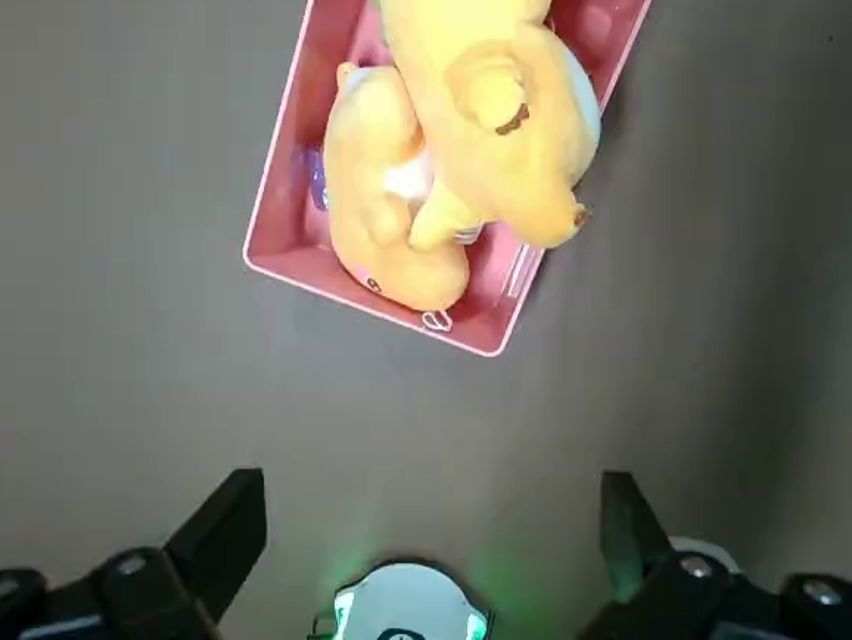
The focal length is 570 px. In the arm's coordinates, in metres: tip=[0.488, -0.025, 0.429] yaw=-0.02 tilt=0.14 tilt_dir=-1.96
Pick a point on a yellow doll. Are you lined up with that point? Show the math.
Yellow doll: pixel (373, 146)
Where the gripper would land: (487, 236)
Error right in the image ≈ -0.081 m
Error up in the image ≈ 0.087 m
Image right, in the arm's axes = (cos(yaw), sin(yaw)) = (cos(-0.02), sin(-0.02)) = (1.000, -0.020)
Image up, in the arm's axes = (-sin(yaw), cos(yaw)) = (0.020, 1.000)
Move = error right · image right + error up · image up = -0.081 · (1.000, -0.020) + 0.087 · (0.020, 1.000) = (-0.079, 0.089) m
Target = tip + move = (0.488, -0.025) + (-0.079, 0.089) = (0.409, 0.064) m
Length of the move = √((-0.079)² + 0.089²) = 0.119 m
Lined up (within 0.02 m)? 0.119 ≥ 0.02, so no
